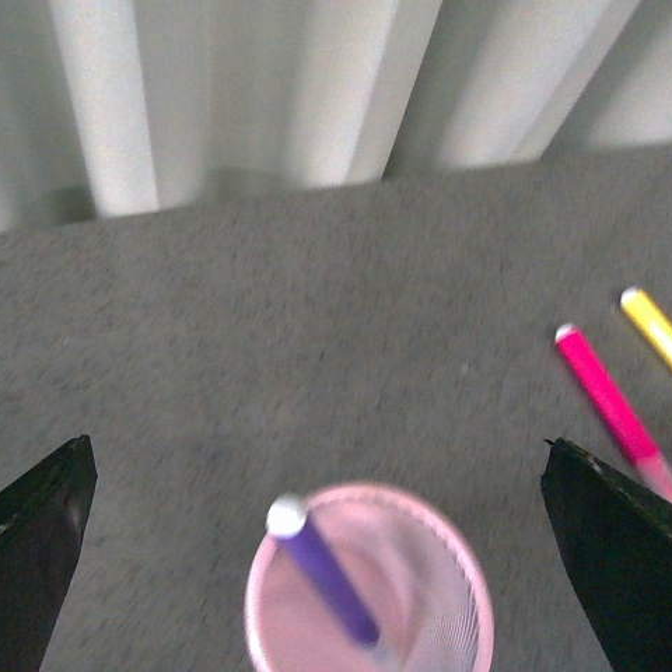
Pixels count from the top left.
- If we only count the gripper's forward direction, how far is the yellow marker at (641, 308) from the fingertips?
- 298 millimeters
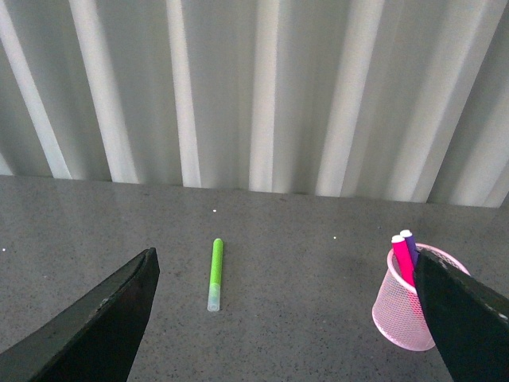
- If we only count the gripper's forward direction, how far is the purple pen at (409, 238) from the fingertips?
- 215 millimeters
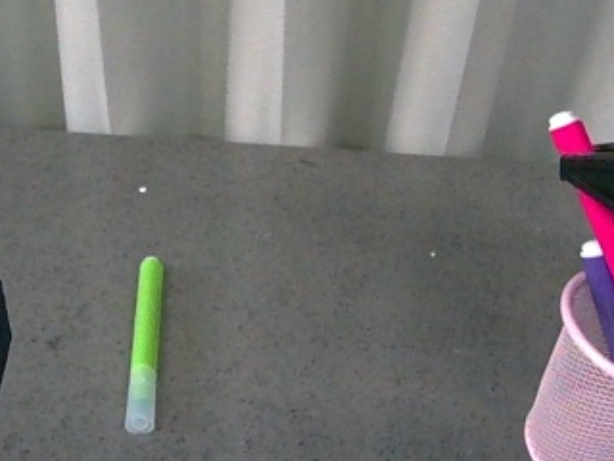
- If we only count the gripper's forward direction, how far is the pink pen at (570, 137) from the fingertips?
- 214 millimeters
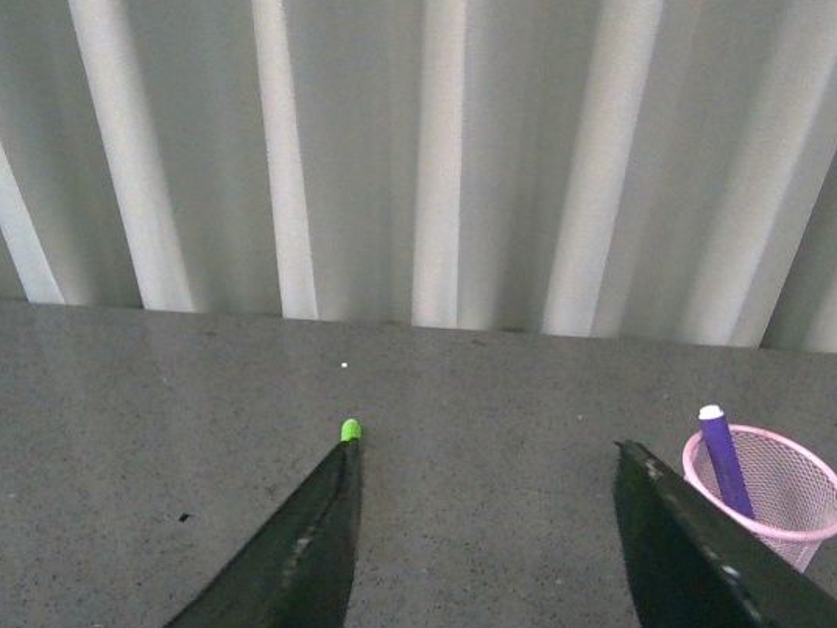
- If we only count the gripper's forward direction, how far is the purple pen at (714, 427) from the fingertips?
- 222 millimeters
